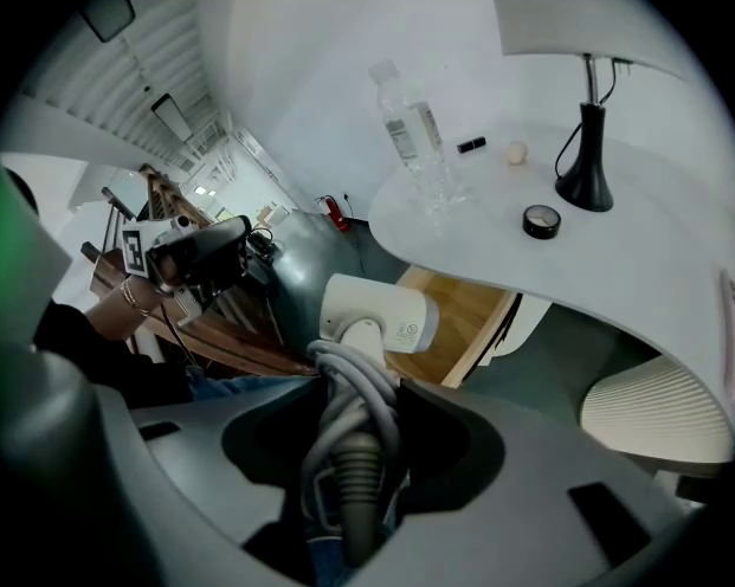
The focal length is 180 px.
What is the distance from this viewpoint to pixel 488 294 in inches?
14.52

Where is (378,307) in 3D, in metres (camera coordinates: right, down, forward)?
(0.009, 0.011, 0.150)

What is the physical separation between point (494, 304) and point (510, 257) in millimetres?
223

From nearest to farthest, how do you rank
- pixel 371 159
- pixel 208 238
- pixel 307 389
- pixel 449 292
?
pixel 307 389 → pixel 208 238 → pixel 449 292 → pixel 371 159

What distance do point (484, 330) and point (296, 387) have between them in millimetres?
291

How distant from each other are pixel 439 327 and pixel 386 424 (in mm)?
361

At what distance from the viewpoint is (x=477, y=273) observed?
0.611 feet

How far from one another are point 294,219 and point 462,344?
3400 millimetres

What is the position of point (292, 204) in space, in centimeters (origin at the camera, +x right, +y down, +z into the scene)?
(-129.8, -155.9, 279.9)

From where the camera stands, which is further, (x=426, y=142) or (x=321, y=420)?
(x=426, y=142)

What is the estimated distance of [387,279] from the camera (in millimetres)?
1233

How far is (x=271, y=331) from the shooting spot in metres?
1.32

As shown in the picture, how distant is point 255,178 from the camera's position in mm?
2746

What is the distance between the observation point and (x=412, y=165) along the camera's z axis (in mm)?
208

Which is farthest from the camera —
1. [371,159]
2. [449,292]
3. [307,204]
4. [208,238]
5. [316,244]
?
[307,204]

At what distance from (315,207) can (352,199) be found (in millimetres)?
1061

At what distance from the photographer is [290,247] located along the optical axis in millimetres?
2375

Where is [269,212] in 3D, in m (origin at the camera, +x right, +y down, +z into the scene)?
(-2.150, -1.779, 3.440)

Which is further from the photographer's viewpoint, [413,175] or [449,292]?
[449,292]

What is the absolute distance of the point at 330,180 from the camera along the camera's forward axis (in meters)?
1.37

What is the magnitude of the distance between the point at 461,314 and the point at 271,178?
123.05 inches

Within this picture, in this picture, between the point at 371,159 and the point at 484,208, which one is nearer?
the point at 484,208

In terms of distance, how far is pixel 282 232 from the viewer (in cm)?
295.7
